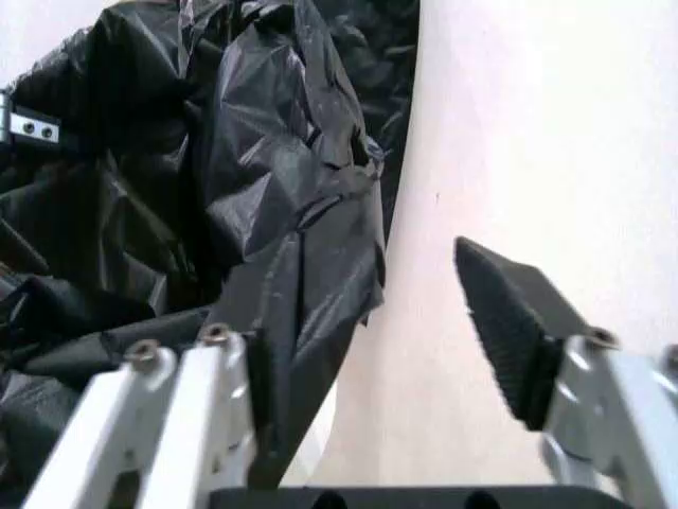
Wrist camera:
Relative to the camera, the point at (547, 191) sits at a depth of 0.440 m.
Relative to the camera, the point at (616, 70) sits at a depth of 0.408 m.
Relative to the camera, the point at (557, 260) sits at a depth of 0.447 m.
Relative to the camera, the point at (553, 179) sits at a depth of 0.437 m.
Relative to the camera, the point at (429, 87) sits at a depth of 0.454 m.
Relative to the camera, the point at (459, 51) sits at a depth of 0.440 m.
